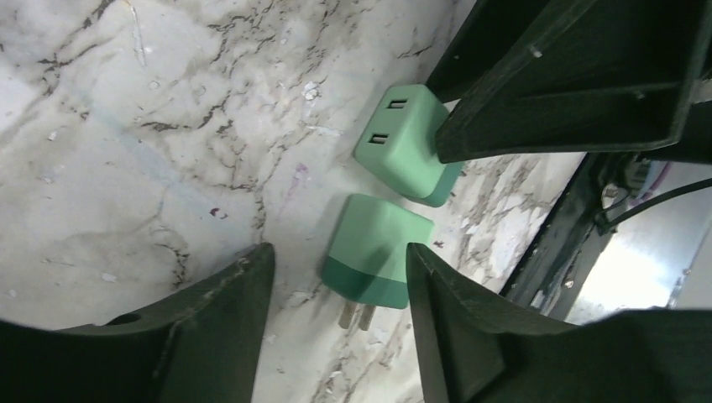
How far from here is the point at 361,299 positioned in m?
0.162

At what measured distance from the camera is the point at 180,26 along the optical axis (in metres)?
0.117

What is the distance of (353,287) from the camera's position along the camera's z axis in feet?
0.523

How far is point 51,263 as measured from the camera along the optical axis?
11.0 centimetres

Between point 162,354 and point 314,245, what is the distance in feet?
0.354

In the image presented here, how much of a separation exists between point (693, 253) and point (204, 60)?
927 mm

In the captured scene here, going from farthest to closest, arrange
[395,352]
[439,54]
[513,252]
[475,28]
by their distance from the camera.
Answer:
[513,252], [395,352], [439,54], [475,28]

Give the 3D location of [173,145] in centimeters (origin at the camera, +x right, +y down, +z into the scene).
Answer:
(-6.3, -2.0, 12.3)

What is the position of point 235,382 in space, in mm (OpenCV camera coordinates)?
(-34, 48, 98)

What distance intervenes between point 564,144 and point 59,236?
175 mm

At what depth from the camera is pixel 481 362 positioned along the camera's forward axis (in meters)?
0.068

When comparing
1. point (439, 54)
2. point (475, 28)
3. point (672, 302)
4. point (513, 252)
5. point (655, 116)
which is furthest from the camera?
point (672, 302)

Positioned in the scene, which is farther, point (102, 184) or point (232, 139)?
point (232, 139)

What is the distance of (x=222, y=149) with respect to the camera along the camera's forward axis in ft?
0.436

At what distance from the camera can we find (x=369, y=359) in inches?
8.15

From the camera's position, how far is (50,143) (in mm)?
104

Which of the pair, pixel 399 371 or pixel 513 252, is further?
pixel 513 252

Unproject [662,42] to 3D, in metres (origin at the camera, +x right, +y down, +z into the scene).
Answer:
(0.093, -0.050, 0.110)

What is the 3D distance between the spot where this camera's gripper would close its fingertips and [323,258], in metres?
0.025

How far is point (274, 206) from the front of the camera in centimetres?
15.1

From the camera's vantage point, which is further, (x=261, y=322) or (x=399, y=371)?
(x=399, y=371)

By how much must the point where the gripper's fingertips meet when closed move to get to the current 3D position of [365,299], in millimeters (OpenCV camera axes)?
(10, 23, 14)

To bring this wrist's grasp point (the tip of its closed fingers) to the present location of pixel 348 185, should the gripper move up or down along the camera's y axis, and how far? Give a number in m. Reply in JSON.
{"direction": "up", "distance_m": 0.029}

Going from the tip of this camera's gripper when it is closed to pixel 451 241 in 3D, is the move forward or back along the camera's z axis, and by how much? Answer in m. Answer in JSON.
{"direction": "forward", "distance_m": 0.081}

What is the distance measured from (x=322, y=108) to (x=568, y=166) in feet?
0.805

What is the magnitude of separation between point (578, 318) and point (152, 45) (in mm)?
461

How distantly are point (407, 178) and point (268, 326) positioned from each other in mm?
90
